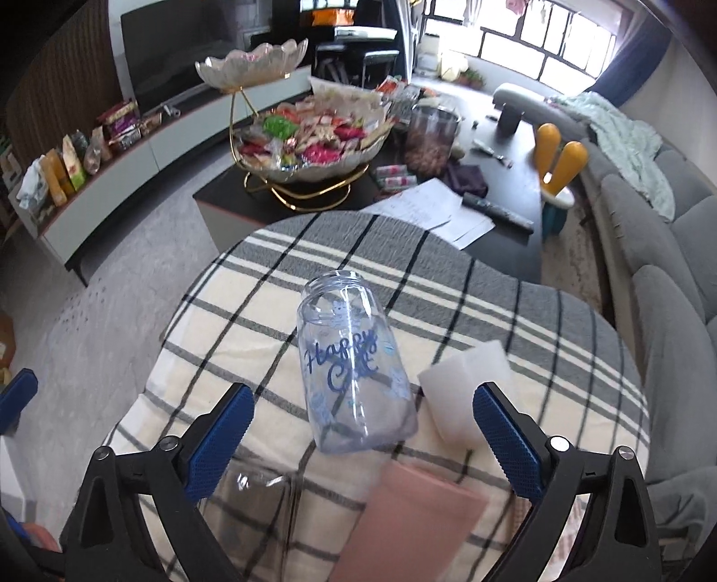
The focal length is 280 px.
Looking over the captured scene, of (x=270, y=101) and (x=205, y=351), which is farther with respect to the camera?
(x=270, y=101)

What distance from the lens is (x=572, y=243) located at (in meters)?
1.076

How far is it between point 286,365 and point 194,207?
1227mm

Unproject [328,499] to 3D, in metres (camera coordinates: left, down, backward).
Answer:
(0.025, 0.143, -0.169)

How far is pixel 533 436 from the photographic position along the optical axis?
6.8 cm

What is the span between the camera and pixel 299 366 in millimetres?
222

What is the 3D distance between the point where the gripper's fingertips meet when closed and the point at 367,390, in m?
0.025

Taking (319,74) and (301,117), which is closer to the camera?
(301,117)

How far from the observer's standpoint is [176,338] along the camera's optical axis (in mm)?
224

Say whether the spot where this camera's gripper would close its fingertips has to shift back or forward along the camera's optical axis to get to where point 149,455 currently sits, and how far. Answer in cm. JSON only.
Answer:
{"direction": "back", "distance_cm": 7.5}

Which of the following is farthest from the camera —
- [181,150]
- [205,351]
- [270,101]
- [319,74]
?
[319,74]

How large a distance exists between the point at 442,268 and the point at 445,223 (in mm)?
201

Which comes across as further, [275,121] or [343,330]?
[275,121]

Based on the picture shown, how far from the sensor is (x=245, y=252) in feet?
0.921

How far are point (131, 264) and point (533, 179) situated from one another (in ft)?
4.962

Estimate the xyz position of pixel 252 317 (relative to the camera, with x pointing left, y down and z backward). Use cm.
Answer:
(10.2, 0.9, -24.1)

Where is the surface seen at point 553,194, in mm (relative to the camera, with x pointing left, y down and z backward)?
(-767, -460, -847)

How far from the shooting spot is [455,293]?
0.266 metres

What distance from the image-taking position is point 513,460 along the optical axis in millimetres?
71

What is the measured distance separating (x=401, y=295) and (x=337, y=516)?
0.663ft

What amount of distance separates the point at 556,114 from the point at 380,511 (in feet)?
7.677

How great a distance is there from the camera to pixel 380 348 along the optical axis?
16.7 centimetres

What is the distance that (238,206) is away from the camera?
1.495 feet

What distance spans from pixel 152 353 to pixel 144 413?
70.1 cm

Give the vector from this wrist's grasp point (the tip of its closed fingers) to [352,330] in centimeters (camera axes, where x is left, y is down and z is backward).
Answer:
(0.8, -2.3, -3.9)

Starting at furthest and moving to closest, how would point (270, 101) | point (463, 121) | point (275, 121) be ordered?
point (270, 101)
point (463, 121)
point (275, 121)

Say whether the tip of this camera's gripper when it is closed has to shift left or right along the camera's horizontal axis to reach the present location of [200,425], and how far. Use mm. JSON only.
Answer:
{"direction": "left", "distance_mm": 55}
